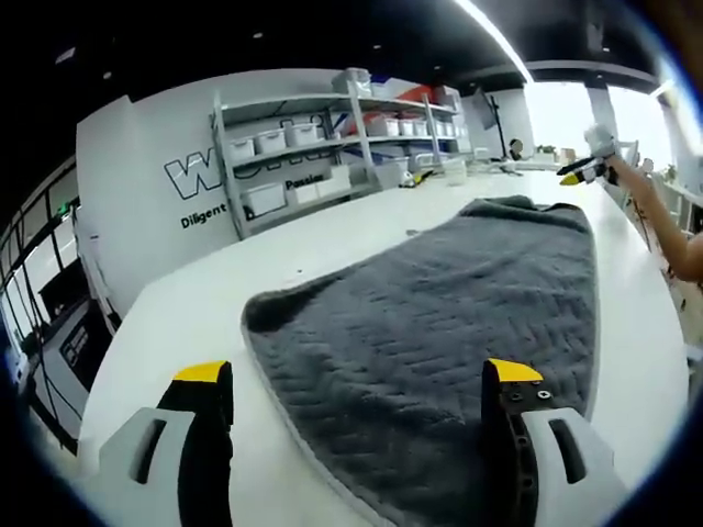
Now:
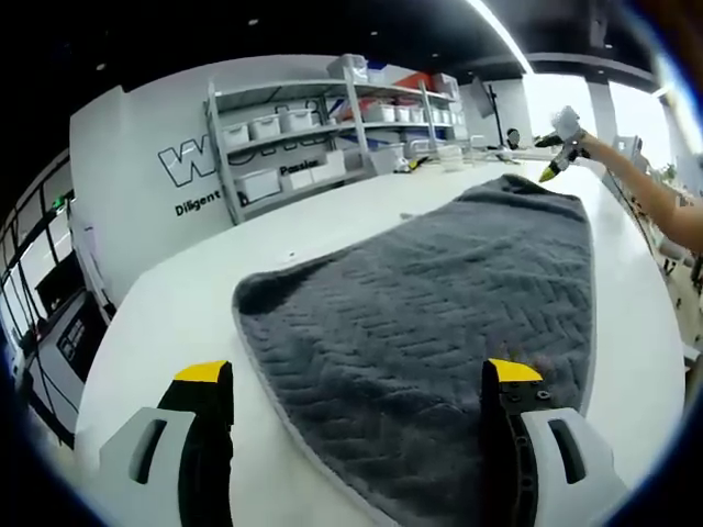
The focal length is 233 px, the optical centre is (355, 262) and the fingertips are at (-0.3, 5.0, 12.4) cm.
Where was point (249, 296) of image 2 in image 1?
[258, 314]
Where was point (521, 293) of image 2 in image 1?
[526, 308]
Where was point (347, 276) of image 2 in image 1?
[355, 293]
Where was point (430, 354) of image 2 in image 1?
[437, 370]
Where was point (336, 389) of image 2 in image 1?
[345, 405]
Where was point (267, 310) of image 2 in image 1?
[276, 327]
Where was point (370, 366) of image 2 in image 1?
[379, 382]
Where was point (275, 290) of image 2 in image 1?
[283, 308]
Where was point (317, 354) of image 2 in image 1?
[326, 371]
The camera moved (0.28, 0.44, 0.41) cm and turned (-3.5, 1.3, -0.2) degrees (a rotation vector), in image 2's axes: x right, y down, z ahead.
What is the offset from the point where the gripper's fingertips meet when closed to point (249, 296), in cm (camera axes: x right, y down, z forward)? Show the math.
Match in image 1: (258, 314)
Lens distortion: small
Corrected for the turn = (258, 314) rotated by (3.5, -1.3, 0.2) degrees = (253, 299)
Disparity in x = 253 - 249 = 4 px, too small to triangulate
Depth by eye ≈ 23.6 cm
Right of the camera ≈ -11.7 cm
Down from the camera ≈ 3.8 cm
From the fingertips = (right, down, depth) - fingertips = (-11.7, 3.8, 23.6) - (-0.3, 5.0, 12.4) = (-11.4, -1.2, 11.2) cm
Between the fingers? no
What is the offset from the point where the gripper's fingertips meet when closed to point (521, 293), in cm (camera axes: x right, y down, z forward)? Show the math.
Match in image 1: (526, 308)
Lens distortion: too large to triangulate
Depth by eye ≈ 18.3 cm
Right of the camera ≈ 16.0 cm
Down from the camera ≈ 3.0 cm
From the fingertips = (right, down, depth) - fingertips = (16.0, 3.0, 18.3) - (-0.3, 5.0, 12.4) = (16.3, -2.0, 5.9) cm
Between the fingers? no
